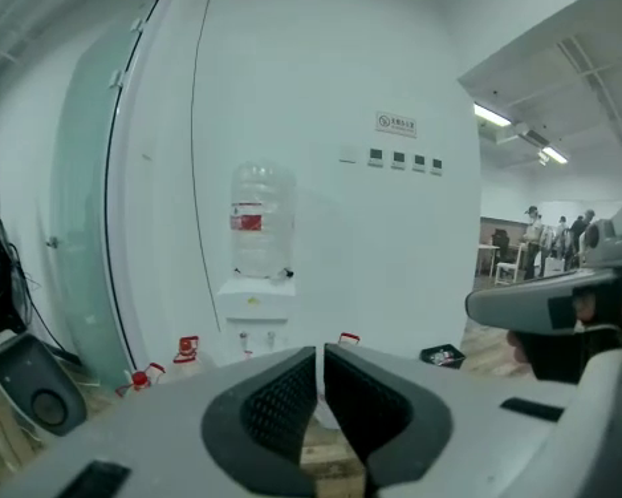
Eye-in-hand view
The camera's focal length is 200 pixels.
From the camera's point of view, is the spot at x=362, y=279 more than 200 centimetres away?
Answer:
Nope.
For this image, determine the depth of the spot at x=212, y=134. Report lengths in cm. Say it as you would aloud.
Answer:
Eighty-five centimetres.
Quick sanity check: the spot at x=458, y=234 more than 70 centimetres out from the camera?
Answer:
Yep.
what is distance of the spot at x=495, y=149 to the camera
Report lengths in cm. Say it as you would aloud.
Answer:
Two hundred ninety-six centimetres.
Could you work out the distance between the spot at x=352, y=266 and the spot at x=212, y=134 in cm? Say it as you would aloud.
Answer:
Ninety-seven centimetres.
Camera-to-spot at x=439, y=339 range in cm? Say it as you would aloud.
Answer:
One hundred nineteen centimetres.
